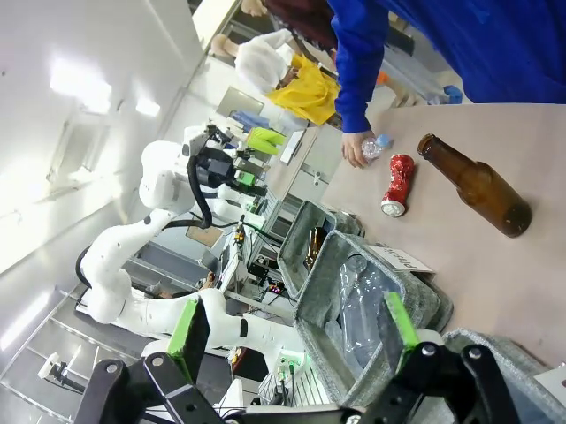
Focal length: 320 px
**Distance of the spot at pixel <315, 26> from the lens (m)? No need to be exact.**
Around 1.8 m.

**does the upright brown bottle near <478, 185> exceed 0.74 m in distance from the camera
Yes or no?**
No.

**What's the distance to the spot at pixel <355, 348> from the camera position (m)? No need to be exact.**
Around 0.6 m.

